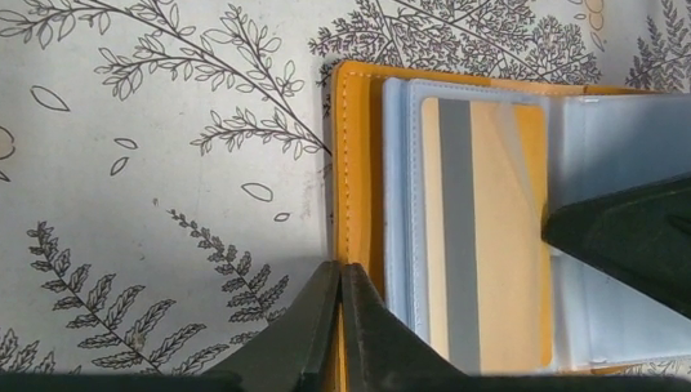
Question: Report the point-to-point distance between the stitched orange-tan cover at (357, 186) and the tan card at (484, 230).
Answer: 4.1cm

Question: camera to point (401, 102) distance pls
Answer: 15.1cm

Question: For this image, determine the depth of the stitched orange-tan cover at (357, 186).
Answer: 15.2cm

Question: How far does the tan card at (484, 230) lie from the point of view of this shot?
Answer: 16.3cm

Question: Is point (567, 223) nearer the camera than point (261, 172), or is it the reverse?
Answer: Point (261, 172)

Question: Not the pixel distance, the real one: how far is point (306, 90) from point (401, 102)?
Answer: 2.6cm

